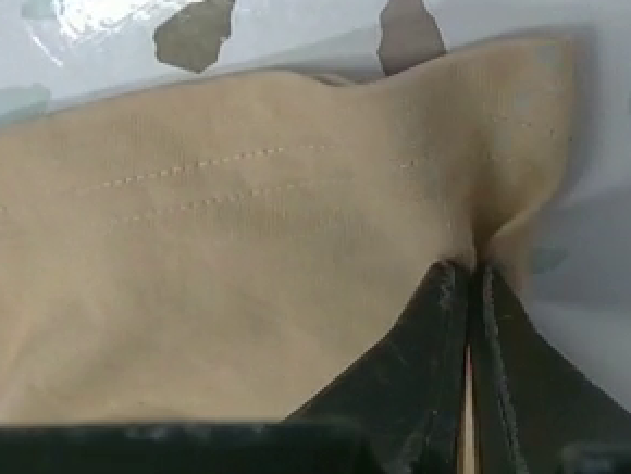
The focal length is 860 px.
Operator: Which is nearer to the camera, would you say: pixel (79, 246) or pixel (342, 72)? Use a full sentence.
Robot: Comparing pixel (79, 246) with pixel (342, 72), the nearer to the camera is pixel (342, 72).
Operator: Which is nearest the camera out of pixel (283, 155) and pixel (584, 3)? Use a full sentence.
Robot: Of pixel (283, 155) and pixel (584, 3), the lower depth value goes to pixel (584, 3).
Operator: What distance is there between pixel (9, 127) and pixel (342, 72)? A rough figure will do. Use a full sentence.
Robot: The Euclidean distance from pixel (9, 127) to pixel (342, 72) measures 0.07 m.
